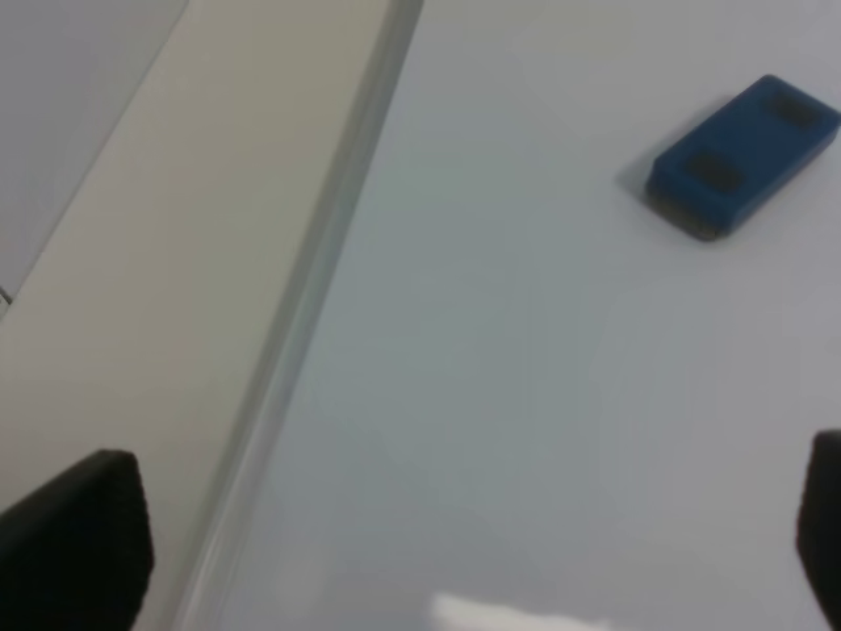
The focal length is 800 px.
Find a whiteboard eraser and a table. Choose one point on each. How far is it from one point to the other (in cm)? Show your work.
Whiteboard eraser: pixel (743, 154), depth ≈ 44.2 cm
Table: pixel (159, 262), depth ≈ 46.7 cm
Difference in the image plane ≈ 33.3 cm
Depth difference = 46.7 − 44.2 = 2.5 cm
Straight-line distance = √(difference in the image plane² + depth difference²) = √(33.3² + 2.5²) = 33.4 cm
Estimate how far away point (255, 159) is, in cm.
50.3
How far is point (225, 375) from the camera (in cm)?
42.6
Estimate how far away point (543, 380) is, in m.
0.41
